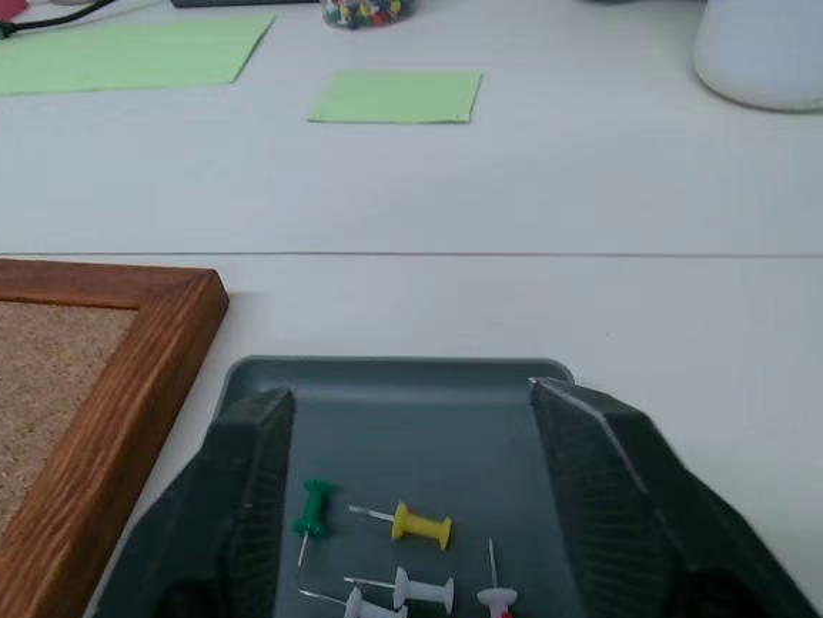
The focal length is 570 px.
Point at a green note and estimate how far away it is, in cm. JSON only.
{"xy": [358, 96], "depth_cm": 29.5}
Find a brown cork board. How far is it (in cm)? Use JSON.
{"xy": [54, 370], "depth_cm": 17.1}
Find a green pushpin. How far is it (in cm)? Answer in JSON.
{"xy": [307, 527], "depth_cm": 14.3}
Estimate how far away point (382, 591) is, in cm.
13.6
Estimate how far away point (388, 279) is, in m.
0.204
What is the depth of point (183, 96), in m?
0.313
